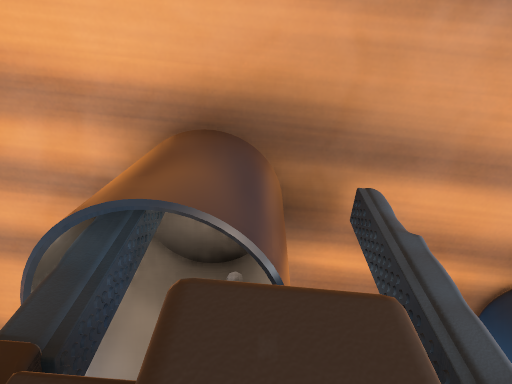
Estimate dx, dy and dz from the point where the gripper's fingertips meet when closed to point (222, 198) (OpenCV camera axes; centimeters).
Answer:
(-1.2, 0.0, -5.9)

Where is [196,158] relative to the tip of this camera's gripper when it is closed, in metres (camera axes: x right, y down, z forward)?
(-0.024, -0.013, -0.034)

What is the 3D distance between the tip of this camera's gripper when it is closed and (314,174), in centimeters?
3.8

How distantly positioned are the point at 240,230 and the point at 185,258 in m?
0.115

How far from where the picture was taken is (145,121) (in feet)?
0.609

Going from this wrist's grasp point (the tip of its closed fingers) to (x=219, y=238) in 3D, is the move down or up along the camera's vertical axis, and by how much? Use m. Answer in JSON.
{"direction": "down", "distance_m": 0.023}

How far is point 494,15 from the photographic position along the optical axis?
16.3cm

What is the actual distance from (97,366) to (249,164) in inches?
3.57

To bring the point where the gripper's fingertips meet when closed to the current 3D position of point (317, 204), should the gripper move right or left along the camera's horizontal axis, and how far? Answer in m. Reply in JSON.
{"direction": "right", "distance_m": 0.030}

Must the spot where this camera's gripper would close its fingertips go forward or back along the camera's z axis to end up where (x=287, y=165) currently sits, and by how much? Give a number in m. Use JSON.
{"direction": "forward", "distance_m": 0.023}

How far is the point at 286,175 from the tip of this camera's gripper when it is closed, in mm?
30

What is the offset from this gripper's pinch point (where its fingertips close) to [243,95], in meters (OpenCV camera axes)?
(-0.009, -0.047, 0.011)

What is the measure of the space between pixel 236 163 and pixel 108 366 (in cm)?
8.5

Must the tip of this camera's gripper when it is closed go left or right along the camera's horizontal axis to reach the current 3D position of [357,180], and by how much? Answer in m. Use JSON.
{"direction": "right", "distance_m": 0.049}

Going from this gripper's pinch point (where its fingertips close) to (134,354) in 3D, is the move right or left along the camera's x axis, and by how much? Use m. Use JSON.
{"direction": "left", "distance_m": 0.048}

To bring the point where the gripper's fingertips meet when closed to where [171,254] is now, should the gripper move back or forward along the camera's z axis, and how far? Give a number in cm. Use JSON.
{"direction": "forward", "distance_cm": 3.4}

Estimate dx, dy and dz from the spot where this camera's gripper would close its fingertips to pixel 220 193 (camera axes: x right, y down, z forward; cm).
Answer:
(-1.3, -0.1, -5.6)

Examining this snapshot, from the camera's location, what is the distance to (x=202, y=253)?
0.673 ft

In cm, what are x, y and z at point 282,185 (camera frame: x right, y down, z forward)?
(1.4, -0.3, 19.6)

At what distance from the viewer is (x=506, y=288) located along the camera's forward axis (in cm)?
21.7
